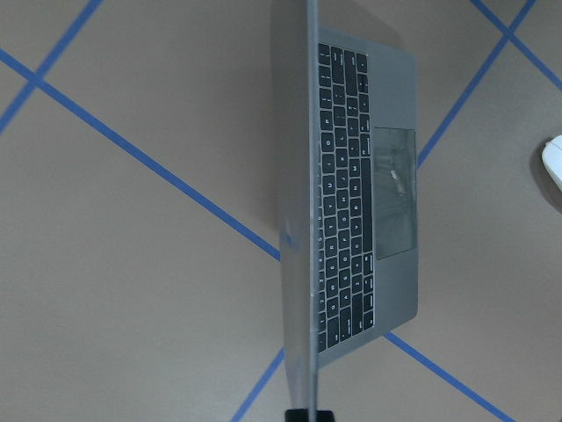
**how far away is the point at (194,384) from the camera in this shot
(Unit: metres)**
0.483 metres

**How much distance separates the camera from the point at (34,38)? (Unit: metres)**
0.422 metres

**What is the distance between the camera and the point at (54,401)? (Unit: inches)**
17.9 inches

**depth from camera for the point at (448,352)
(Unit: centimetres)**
53.8 centimetres

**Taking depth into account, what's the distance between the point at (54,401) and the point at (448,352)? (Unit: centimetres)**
48.3 centimetres

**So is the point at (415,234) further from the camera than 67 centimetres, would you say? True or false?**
False

